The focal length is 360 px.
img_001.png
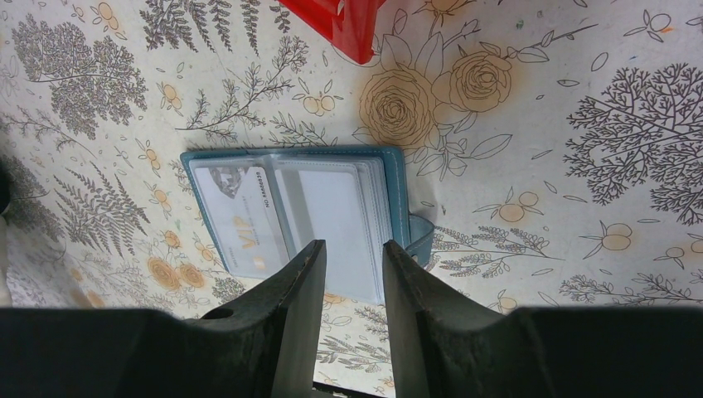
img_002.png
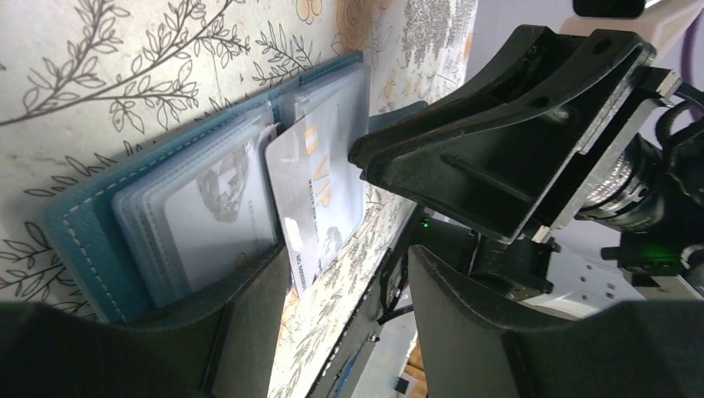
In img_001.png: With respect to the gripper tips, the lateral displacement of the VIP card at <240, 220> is 0.077 metres to the left.
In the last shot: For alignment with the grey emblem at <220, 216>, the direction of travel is left.
